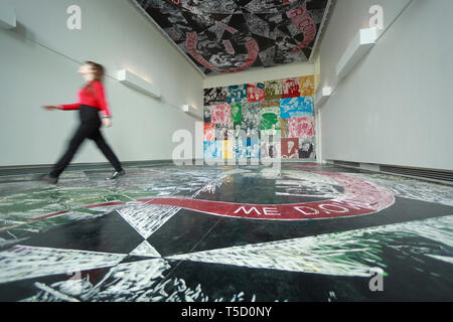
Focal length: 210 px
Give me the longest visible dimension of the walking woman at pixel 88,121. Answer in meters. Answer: 1.63 m
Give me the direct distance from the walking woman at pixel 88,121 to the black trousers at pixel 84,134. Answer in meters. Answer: 0.18 m
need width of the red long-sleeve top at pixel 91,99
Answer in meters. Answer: 0.46 m
